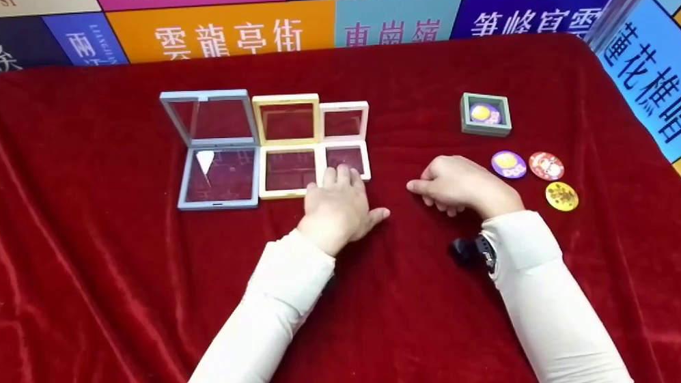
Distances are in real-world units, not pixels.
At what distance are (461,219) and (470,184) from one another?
0.079 metres

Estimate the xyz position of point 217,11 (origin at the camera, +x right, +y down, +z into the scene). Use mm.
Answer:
(-211, -307, 610)

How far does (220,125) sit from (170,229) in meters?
0.203

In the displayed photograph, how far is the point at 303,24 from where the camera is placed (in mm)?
648

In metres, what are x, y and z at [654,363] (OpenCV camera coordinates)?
(0.339, 0.186, 0.406)

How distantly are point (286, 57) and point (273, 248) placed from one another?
1.407ft

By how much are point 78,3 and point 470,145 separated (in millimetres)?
661

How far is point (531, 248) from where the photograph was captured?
381mm

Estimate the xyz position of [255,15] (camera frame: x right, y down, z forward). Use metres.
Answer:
(-0.149, -0.306, 0.627)

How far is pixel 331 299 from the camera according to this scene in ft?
1.424

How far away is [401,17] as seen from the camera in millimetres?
668

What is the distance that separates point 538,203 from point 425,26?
1.256 ft

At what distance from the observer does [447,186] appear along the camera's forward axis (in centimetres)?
44.6

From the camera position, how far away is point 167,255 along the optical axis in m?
0.448

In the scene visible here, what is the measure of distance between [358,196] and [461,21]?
1.515 ft

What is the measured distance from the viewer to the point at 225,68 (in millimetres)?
647

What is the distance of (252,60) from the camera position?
2.181 ft

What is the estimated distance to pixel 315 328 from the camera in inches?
16.29
